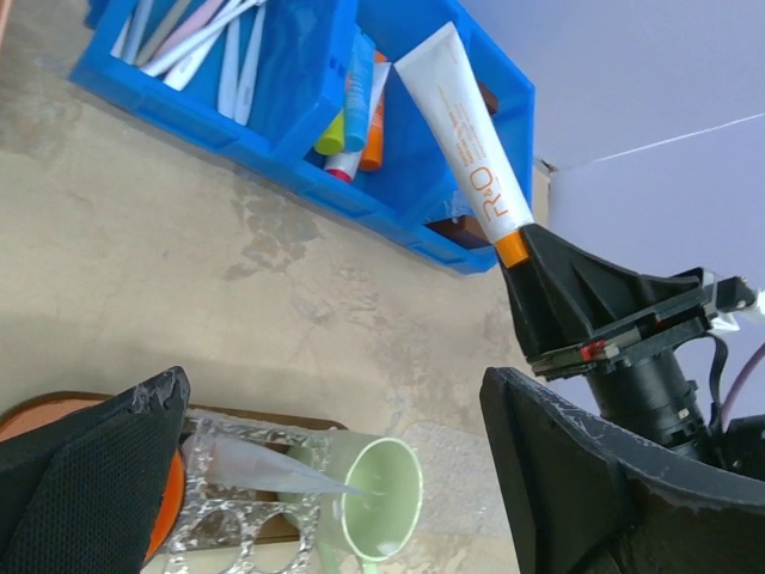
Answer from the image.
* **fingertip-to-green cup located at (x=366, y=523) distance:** 30.7 cm
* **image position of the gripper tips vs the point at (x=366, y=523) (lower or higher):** higher
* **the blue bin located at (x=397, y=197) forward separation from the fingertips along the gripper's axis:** 34.0 cm
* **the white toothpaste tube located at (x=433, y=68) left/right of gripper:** right
